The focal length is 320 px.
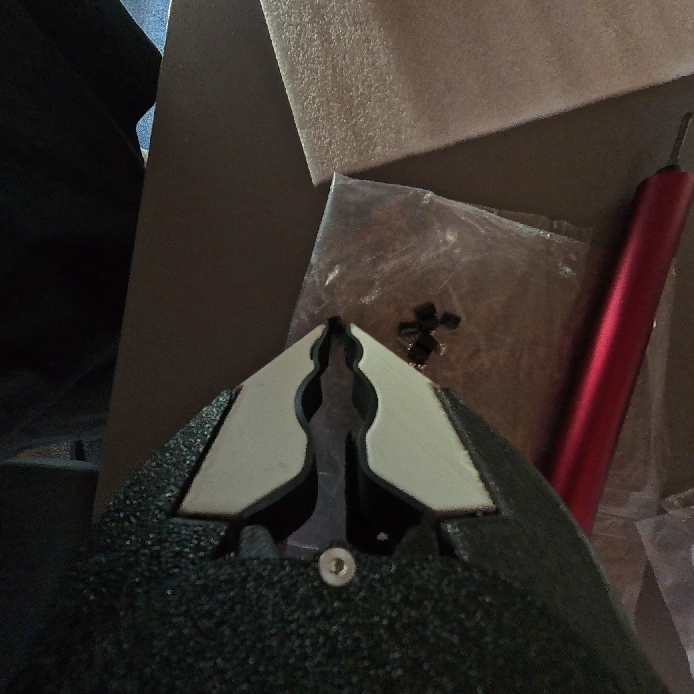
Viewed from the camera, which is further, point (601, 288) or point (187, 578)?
point (601, 288)

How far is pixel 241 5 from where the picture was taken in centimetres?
18.5

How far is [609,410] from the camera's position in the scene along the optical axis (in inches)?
5.18

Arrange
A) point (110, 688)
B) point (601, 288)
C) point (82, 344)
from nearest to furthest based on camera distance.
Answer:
point (110, 688), point (601, 288), point (82, 344)

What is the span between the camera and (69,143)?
231mm

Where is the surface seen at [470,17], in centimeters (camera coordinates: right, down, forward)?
(6.3, -16.9, 17.6)

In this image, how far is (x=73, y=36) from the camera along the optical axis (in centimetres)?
26.7

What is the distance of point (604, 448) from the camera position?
0.425 ft

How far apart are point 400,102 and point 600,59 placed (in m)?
0.101

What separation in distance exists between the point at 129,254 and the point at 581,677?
1.100 feet

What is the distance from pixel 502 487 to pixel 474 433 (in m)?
0.016

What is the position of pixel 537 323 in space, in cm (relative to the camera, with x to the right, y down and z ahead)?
(8.9, -1.0, 15.4)

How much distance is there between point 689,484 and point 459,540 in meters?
0.155

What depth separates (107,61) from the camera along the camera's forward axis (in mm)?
298

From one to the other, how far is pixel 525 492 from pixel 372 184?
151 millimetres

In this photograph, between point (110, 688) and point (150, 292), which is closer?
point (110, 688)

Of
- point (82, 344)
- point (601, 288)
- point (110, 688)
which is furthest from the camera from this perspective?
point (82, 344)

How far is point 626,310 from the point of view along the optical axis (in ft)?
0.451

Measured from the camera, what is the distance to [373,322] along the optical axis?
0.156 metres

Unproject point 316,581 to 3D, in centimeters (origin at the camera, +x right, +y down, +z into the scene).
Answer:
(-0.5, 3.7, 4.8)

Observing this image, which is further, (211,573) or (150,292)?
(150,292)

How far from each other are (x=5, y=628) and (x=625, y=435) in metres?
1.221

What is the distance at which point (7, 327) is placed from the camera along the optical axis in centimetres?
19.4
